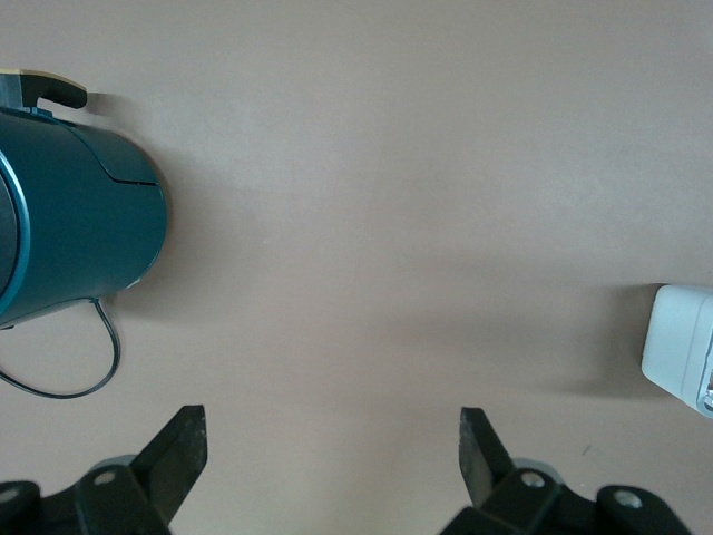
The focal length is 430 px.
[request] In the tool frame, what's the up/down move from the current aim to the large dark teal cylinder? In millimetres, please.
[reply] up by 92
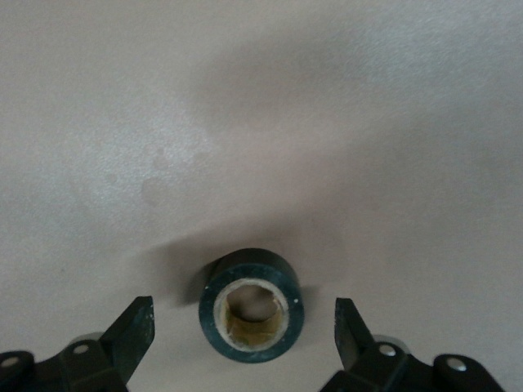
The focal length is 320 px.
[request] In the tool frame, what's the up/down move from the current aim to the tape roll at (251, 305)? In millimetres, please.
[reply] up by 7
